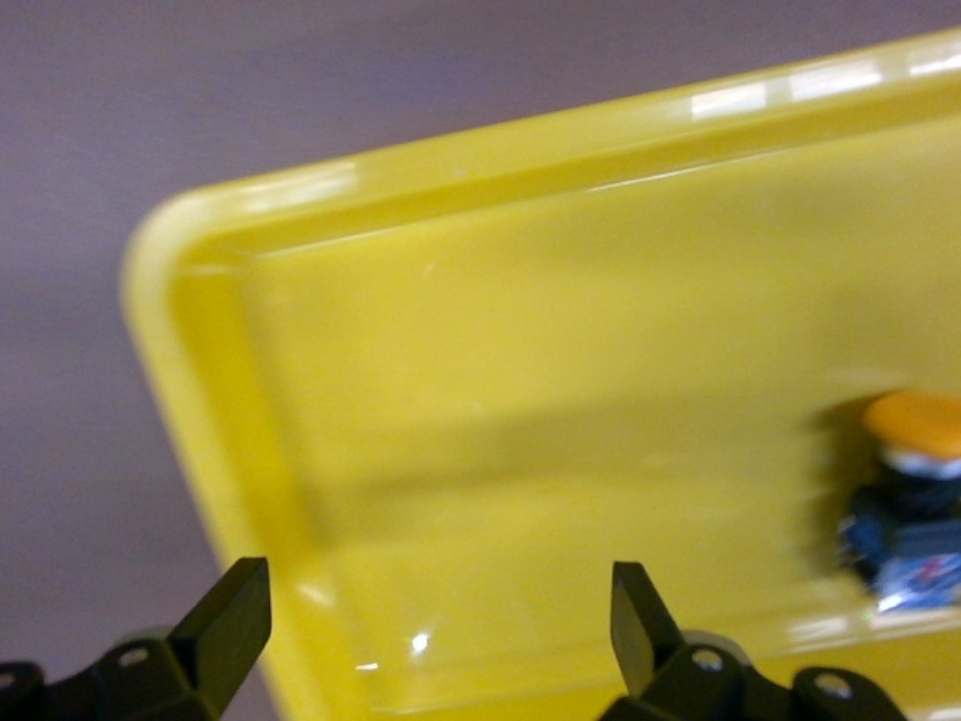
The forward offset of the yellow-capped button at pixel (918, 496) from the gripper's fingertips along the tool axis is 0.047 meters.
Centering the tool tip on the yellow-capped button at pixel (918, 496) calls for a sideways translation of 0.171 meters right.
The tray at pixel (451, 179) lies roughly 0.118 meters from the fingertips.
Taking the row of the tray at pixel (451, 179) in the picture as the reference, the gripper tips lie below it.
